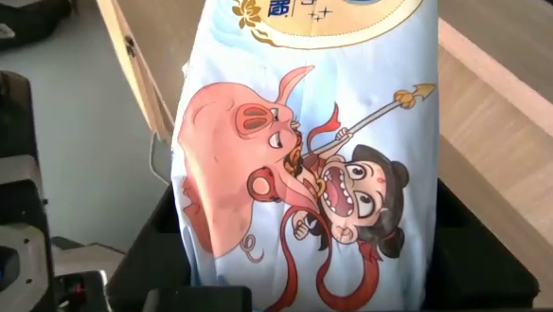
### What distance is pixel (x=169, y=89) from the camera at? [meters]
0.647 meters

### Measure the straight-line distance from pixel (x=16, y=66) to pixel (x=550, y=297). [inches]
83.9 inches

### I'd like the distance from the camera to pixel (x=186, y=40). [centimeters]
73.7 centimeters

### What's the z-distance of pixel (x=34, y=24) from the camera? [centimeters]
160.9 centimeters

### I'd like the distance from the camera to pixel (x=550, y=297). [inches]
20.3 inches

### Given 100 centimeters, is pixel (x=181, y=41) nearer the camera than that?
Yes

